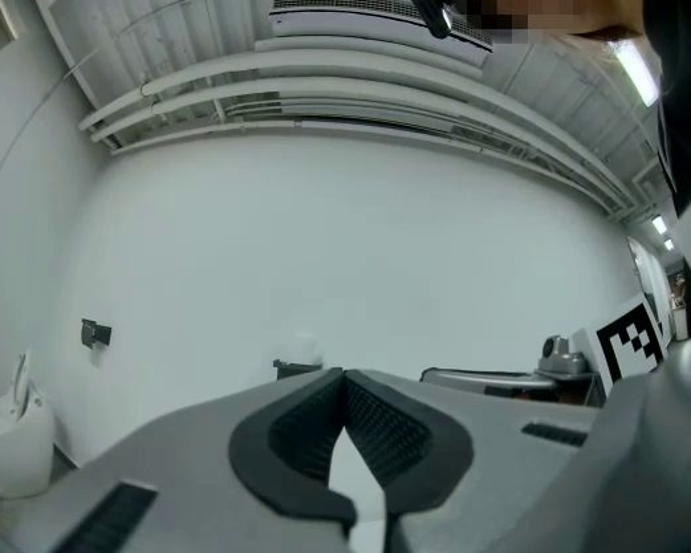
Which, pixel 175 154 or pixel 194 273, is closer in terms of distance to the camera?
pixel 194 273

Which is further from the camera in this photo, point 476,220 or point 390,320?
point 476,220

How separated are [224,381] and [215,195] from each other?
3.306 feet

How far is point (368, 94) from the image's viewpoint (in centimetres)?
98.9

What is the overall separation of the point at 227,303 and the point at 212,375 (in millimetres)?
323

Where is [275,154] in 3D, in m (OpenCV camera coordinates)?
(-0.463, -0.805, 1.154)

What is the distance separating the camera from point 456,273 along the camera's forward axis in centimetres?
94.4

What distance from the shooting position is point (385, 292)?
2.897 feet

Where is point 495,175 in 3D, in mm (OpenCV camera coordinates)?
(1197, -804, 1274)

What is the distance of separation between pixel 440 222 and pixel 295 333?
3.145ft

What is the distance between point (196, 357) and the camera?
0.720 meters

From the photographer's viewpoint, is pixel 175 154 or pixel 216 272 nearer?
pixel 216 272

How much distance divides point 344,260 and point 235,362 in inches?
25.64

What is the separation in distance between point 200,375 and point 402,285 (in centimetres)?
98.3

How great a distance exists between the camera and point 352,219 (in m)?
1.004

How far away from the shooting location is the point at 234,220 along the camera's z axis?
3.149 feet

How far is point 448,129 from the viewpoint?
1.249m

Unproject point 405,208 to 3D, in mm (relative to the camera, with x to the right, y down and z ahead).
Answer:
(333, -378, 1058)

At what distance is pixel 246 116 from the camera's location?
1174 millimetres

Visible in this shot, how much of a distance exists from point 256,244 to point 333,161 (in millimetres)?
718

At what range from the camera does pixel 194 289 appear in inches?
32.32
